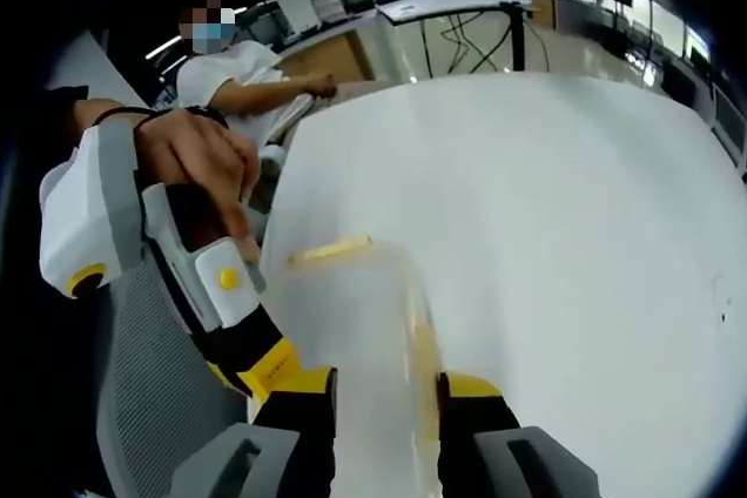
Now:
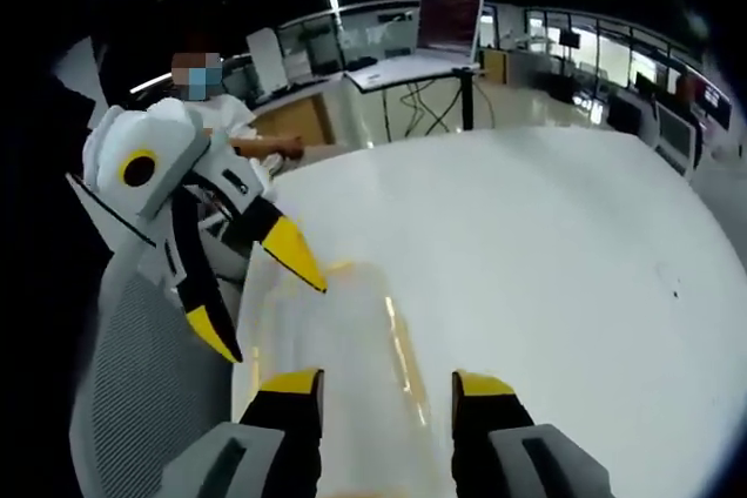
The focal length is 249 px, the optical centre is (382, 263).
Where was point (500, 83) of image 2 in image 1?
[550, 28]
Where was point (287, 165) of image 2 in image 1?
[317, 104]
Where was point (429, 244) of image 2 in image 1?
[472, 217]
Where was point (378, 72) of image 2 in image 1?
[412, 3]
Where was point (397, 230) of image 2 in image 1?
[434, 194]
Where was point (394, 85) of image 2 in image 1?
[431, 16]
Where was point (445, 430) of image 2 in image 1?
hidden
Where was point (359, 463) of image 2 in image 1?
[366, 463]
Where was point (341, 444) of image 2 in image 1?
[350, 442]
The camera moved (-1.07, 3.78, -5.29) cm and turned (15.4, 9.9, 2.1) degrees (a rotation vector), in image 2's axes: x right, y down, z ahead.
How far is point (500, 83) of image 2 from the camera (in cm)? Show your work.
Same point in image 1: (550, 28)
Lens distortion: too large to triangulate
Depth by eye ≈ 326.5 cm
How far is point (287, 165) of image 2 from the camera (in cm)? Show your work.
Same point in image 1: (317, 104)
Lens distortion: too large to triangulate
Depth by eye ≈ 78.2 cm
